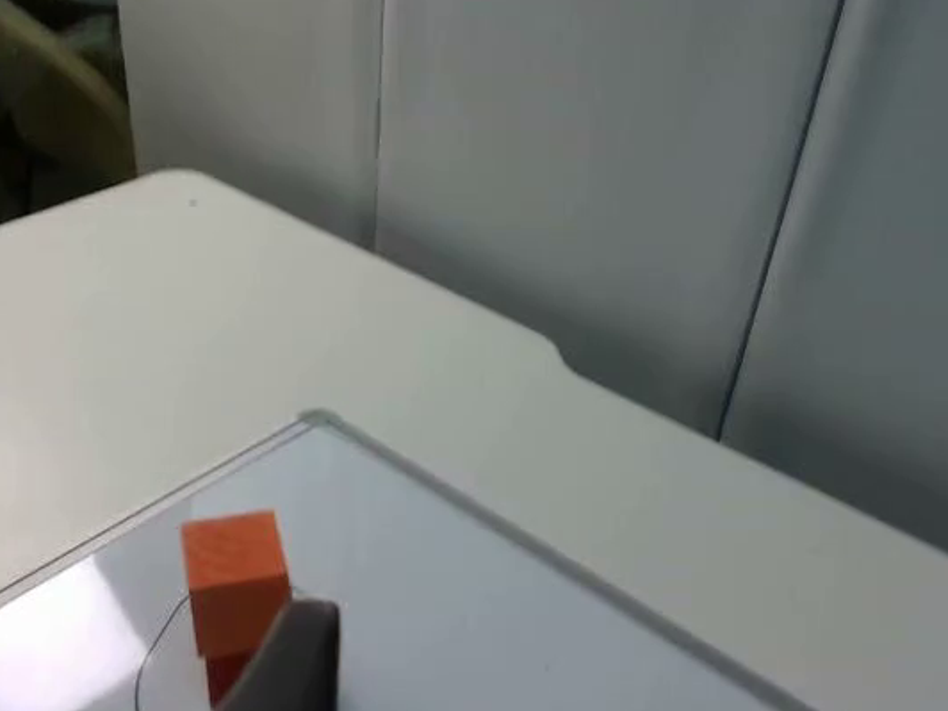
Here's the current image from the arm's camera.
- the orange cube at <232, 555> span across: 4.8 cm
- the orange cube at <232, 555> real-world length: 6.8 cm
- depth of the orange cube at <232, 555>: 53.9 cm
